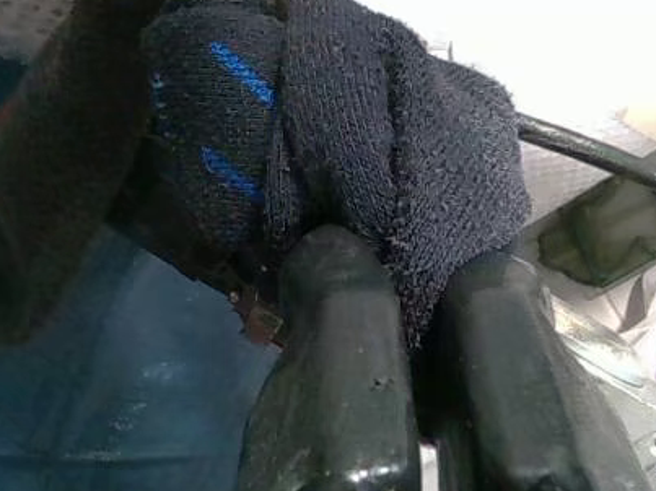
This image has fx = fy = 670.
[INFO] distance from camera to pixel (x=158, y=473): 0.41 m
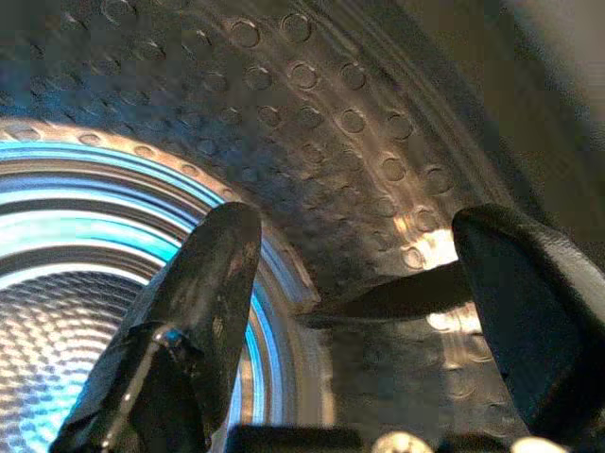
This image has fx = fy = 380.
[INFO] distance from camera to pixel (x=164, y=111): 0.39 m
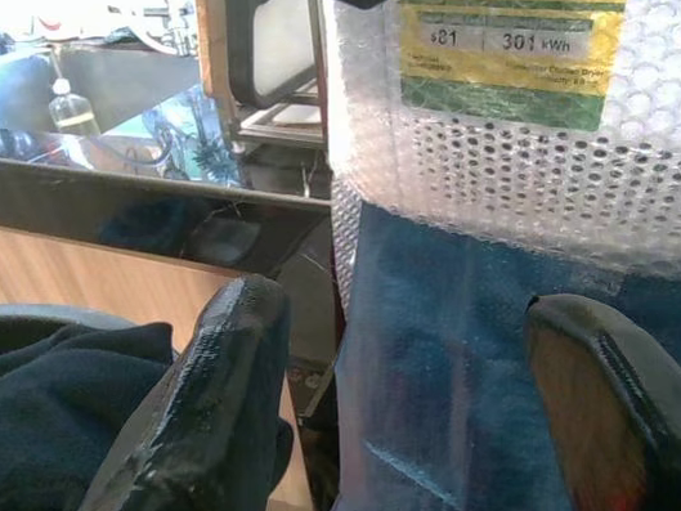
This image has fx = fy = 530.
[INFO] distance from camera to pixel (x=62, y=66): 1.12 m
